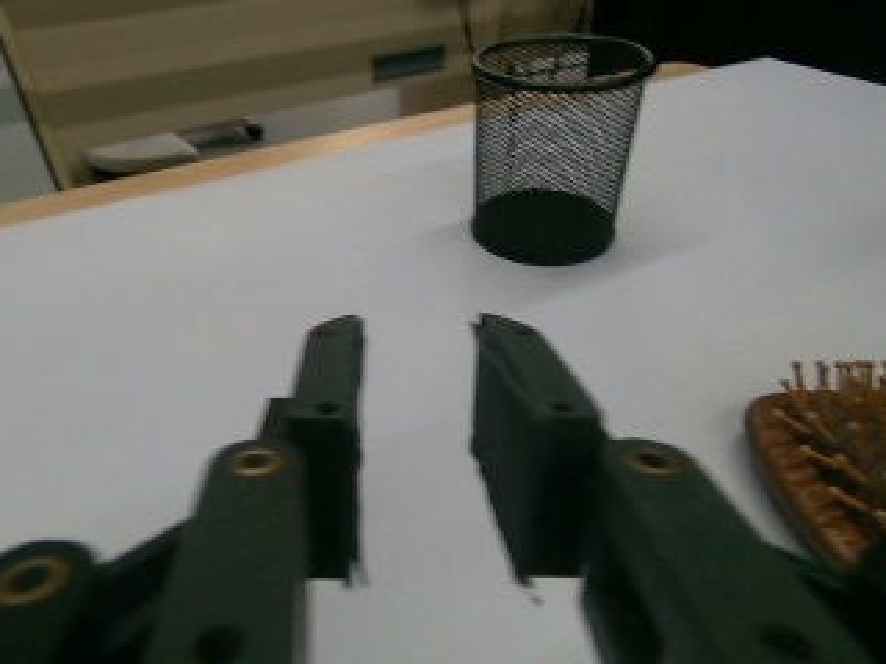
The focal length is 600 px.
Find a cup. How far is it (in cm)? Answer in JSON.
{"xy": [574, 65], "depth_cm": 33.1}
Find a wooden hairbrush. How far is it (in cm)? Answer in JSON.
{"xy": [843, 432], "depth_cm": 20.6}
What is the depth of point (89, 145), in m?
1.378
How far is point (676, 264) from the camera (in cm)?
32.4
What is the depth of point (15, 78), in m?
1.227
